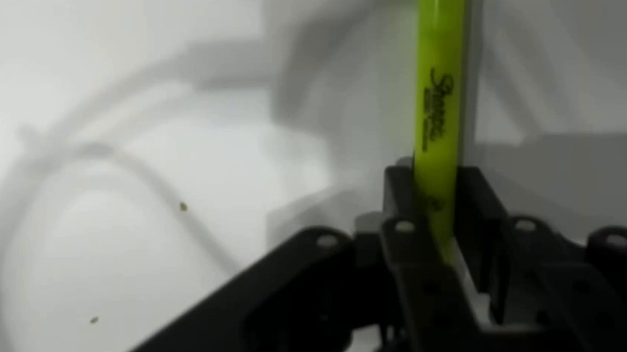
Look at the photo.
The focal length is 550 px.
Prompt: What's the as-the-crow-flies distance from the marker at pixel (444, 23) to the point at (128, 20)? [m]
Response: 0.091 m.

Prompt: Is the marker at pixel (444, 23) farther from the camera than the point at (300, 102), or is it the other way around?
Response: The point at (300, 102).

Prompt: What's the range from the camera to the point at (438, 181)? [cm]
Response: 15.5 cm.

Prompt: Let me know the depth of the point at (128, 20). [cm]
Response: 16.1 cm.

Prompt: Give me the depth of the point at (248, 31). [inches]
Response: 6.3 in.

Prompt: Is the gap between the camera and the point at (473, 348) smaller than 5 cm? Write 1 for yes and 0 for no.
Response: 0

